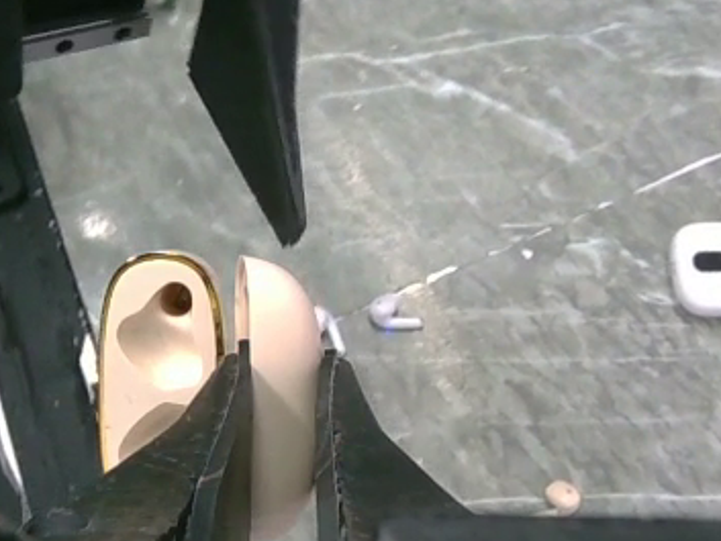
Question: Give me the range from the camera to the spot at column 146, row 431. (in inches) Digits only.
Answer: 5.9

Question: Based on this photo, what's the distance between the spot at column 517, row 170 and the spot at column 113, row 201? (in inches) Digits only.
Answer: 10.0

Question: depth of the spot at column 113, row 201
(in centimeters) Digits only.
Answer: 50.2

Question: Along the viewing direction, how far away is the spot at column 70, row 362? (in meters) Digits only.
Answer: 0.465

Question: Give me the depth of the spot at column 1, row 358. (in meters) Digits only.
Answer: 0.465

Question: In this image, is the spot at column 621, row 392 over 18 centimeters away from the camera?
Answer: yes

